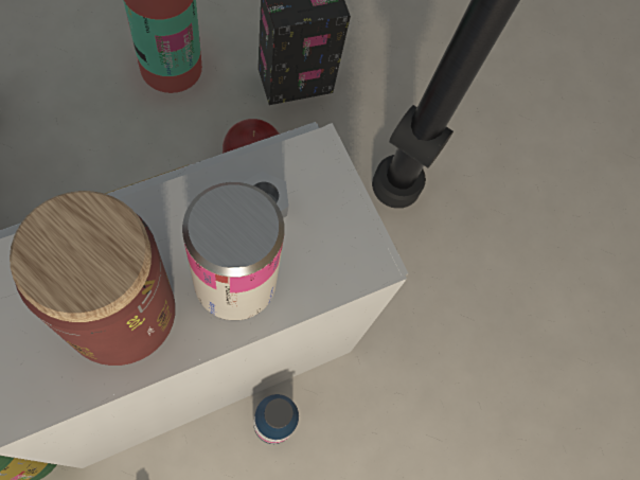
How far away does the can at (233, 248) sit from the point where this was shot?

Approx. 42.4 centimeters

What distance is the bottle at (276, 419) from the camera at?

Approx. 69.5 centimeters

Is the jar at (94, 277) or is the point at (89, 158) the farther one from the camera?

The point at (89, 158)

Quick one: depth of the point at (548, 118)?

Approx. 100.8 centimeters

